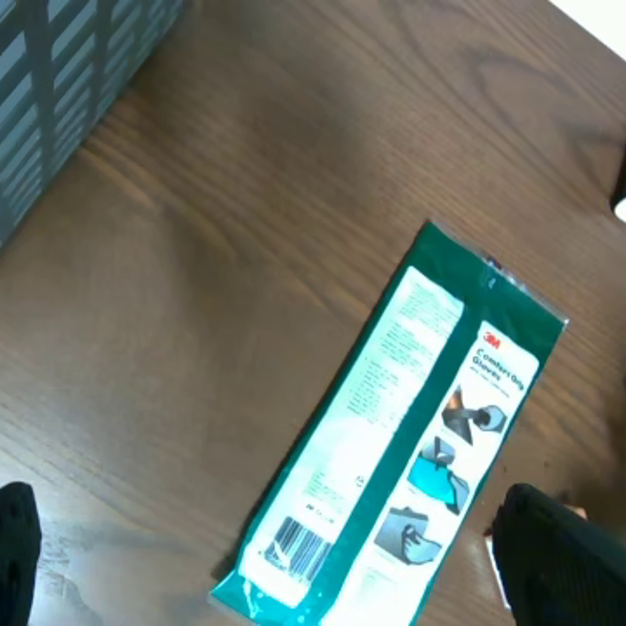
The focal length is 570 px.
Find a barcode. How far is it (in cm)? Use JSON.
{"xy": [298, 548], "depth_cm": 36.0}
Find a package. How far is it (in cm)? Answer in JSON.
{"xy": [360, 515], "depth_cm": 37.3}
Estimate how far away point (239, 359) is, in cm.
37.8
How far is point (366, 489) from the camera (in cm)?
37.6
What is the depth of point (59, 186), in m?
0.358
